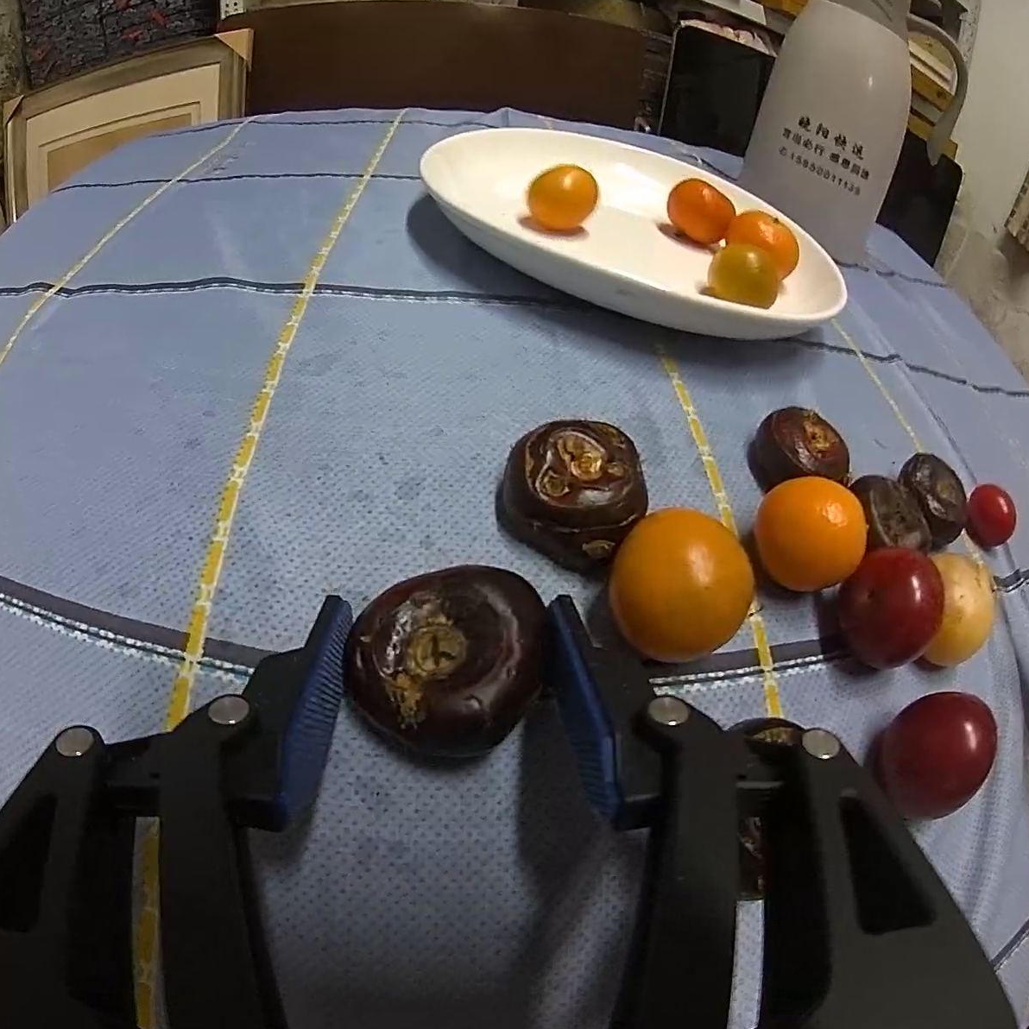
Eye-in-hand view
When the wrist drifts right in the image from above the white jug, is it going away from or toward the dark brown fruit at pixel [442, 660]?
Away from.
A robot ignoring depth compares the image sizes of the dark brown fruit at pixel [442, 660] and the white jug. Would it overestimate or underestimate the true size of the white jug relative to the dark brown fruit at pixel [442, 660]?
Underestimate.
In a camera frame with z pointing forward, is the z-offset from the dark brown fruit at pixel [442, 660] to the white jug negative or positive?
Positive.
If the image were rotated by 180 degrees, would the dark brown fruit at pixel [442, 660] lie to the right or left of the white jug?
Right.
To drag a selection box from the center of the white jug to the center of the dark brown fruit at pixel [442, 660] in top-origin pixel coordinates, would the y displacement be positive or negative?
Positive.
